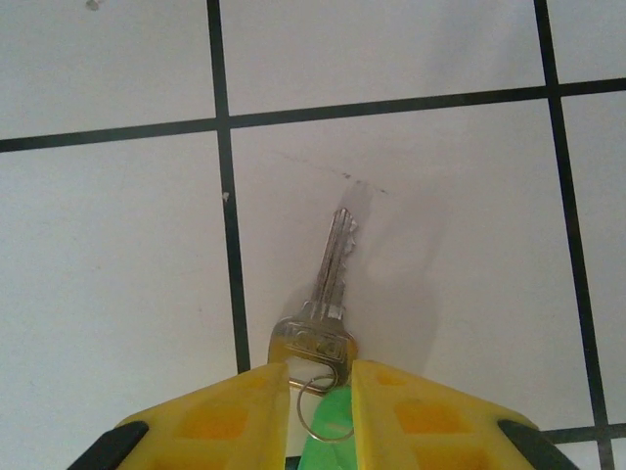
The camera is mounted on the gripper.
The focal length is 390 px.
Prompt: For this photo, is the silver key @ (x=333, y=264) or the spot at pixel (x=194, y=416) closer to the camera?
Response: The spot at pixel (x=194, y=416)

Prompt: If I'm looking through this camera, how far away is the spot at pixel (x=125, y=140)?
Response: 0.115 metres

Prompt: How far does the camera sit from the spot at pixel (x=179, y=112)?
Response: 0.116 metres

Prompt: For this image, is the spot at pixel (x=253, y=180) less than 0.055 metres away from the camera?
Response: No

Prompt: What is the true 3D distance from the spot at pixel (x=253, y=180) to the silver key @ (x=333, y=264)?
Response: 0.034 metres

